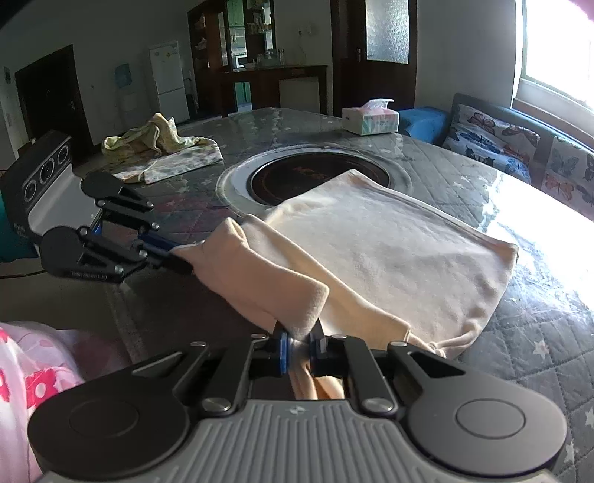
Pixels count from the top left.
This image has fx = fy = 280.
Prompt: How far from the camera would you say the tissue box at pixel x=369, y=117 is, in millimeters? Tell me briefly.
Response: I'd estimate 574 mm.

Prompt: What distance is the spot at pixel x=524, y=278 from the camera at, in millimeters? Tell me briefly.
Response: Maybe 245 mm.

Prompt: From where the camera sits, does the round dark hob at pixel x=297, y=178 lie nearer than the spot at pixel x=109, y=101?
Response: yep

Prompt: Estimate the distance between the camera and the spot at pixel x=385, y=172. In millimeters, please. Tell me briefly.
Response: It's roughly 452 mm from the lens.

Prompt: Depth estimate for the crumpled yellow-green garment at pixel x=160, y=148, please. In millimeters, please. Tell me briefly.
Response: The depth is 568 mm.

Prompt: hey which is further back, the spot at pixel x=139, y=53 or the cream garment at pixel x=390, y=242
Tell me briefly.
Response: The farther one is the spot at pixel x=139, y=53.

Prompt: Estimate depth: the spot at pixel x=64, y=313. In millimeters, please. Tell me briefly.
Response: It's roughly 248 mm from the lens.

